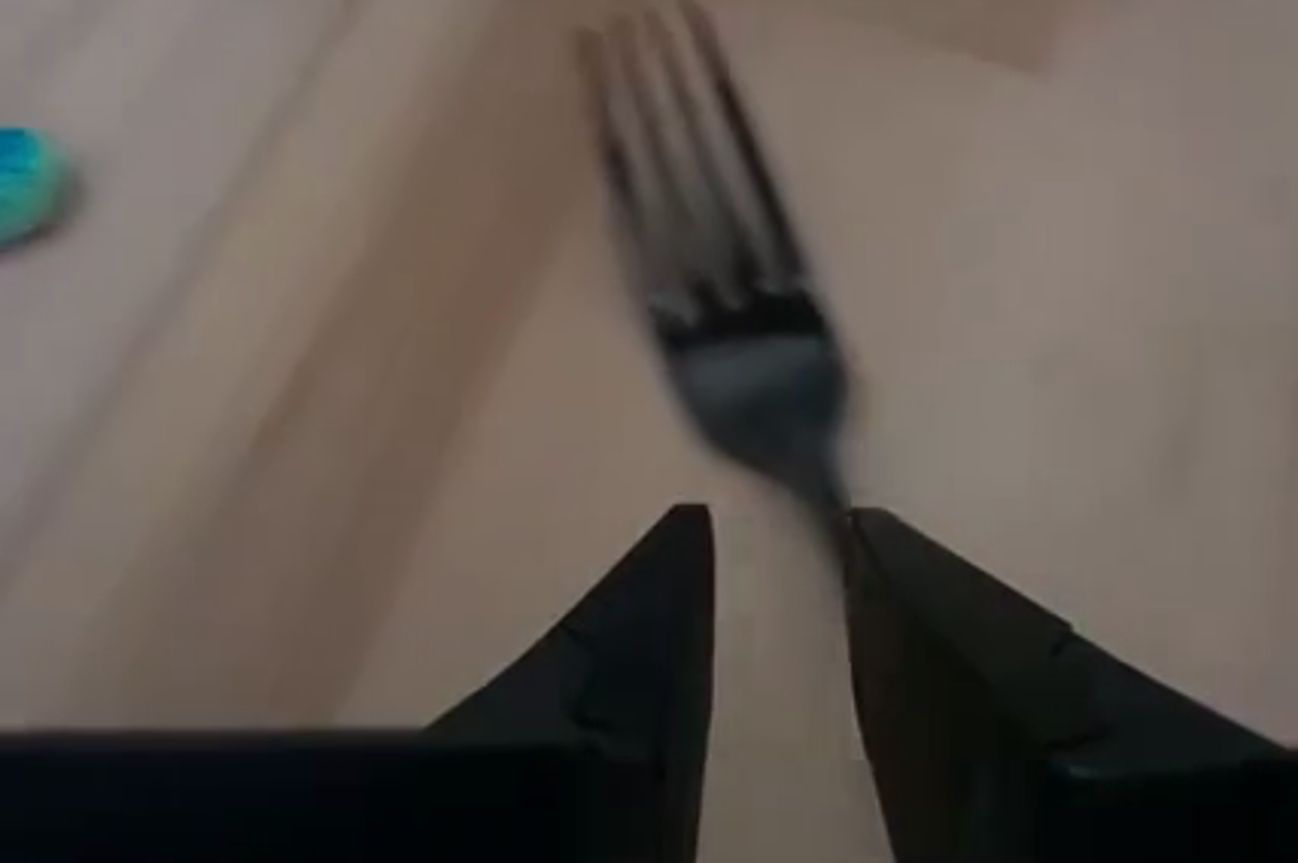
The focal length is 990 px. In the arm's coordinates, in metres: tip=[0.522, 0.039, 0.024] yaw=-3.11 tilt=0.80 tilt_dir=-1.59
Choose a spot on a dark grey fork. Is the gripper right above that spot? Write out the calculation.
Dark grey fork: at (715, 259)
Where the gripper would land: (779, 612)
Gap right in the picture ≈ -0.009 m
Gap up in the picture ≈ 0.050 m
Picture right, in the arm's axes = (cos(yaw), sin(yaw)) = (cos(-3.11), sin(-3.11)) = (-1.000, -0.032)
Picture up, in the arm's axes = (-sin(yaw), cos(yaw)) = (0.032, -1.000)
Move = gap right × picture right + gap up × picture up = -0.009 × (-1.000, -0.032) + 0.050 × (0.032, -1.000) = (0.011, -0.050) m
Target = tip + move = (0.522, 0.039) + (0.011, -0.050) = (0.533, -0.011) m
Length of the move = √(0.011² + (-0.050)²) = 0.051 m
Lined up (within 0.02 m)? 0.051 ≥ 0.02, so no
